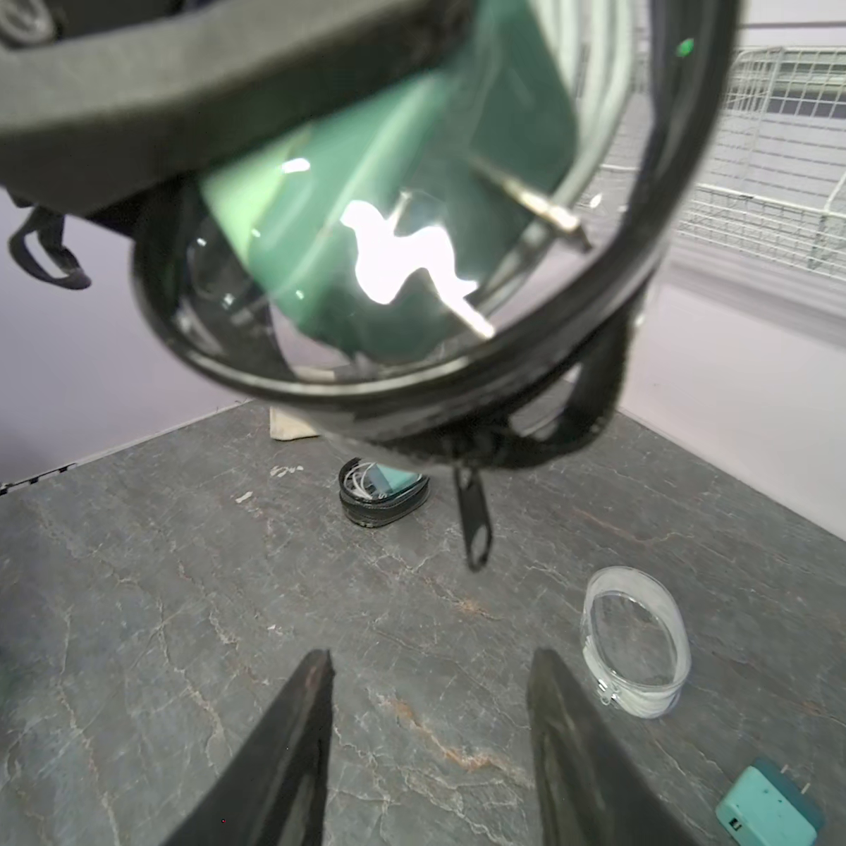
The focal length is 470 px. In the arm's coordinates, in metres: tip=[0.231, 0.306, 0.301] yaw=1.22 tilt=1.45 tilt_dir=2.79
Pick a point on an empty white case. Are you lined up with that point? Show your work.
Empty white case: pixel (636, 639)
Going straight down, the gripper lands: below the picture
Gap right in the picture ≈ 0.181 m
Gap up in the picture ≈ 0.192 m
Picture right, in the arm's axes = (cos(yaw), sin(yaw)) = (cos(1.22), sin(1.22)) = (0.344, 0.939)
Picture up, in the arm's axes = (-sin(yaw), cos(yaw)) = (-0.939, 0.344)
Move = gap right · picture right + gap up · picture up = 0.181 · (0.344, 0.939) + 0.192 · (-0.939, 0.344) = (-0.118, 0.236) m
Target = tip + move = (0.231, 0.306) + (-0.118, 0.236) = (0.113, 0.542) m
Distance to move = √((-0.118)² + 0.236²) = 0.264 m
Lined up (within 0.02 m)? 0.264 ≥ 0.02, so no
